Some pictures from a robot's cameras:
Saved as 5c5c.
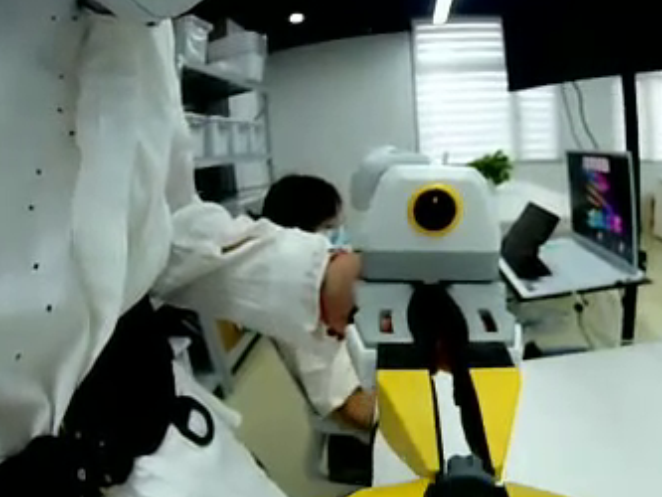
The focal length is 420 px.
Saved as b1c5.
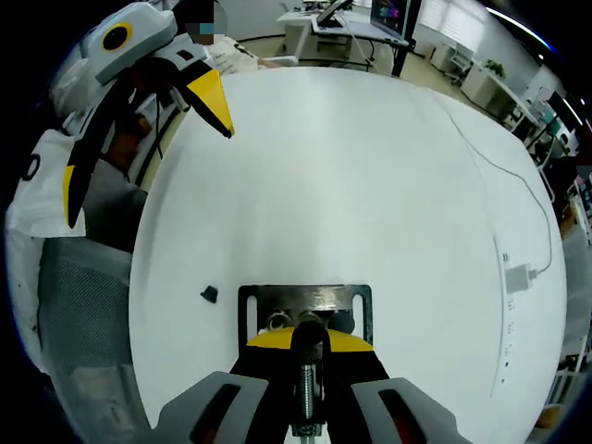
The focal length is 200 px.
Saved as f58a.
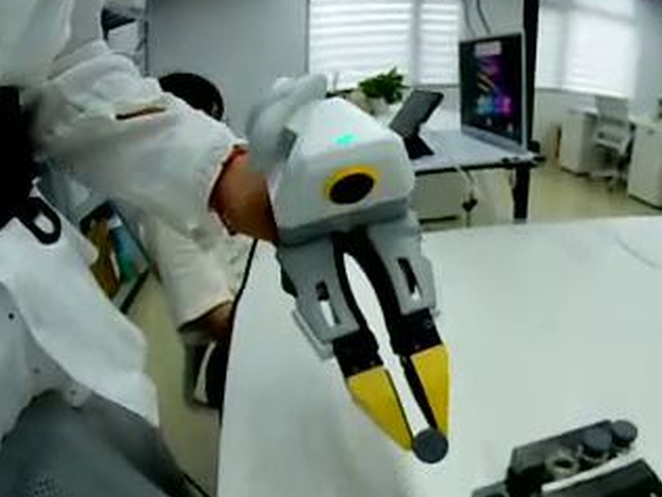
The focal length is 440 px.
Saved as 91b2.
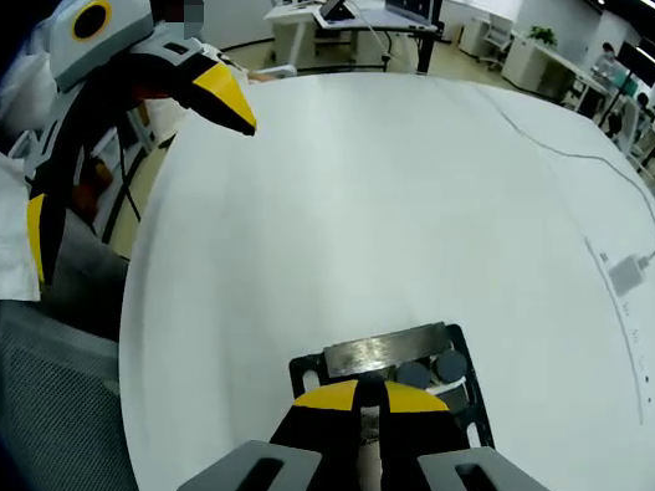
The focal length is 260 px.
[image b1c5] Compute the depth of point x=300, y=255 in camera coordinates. 0.21 m
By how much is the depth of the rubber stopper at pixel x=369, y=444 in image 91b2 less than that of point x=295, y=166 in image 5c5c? 4.51 m
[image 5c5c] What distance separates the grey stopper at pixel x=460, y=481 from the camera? 0.10 m
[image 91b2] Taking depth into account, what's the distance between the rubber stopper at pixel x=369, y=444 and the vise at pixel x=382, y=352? 0.06 m
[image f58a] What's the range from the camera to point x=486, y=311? 0.48 m
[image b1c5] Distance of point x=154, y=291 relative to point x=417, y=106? 0.58 m
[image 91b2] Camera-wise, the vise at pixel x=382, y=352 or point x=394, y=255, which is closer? The vise at pixel x=382, y=352
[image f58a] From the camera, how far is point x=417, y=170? 0.76 m
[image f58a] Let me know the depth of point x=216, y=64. 4.13 m
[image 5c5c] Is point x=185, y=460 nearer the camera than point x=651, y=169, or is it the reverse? Point x=185, y=460
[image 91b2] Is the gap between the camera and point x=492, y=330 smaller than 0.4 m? Yes
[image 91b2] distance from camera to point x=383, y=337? 0.15 m
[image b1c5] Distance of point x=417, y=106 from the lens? 0.31 m
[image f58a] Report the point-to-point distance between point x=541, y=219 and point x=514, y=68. 2.47 m
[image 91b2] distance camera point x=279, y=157 0.31 m
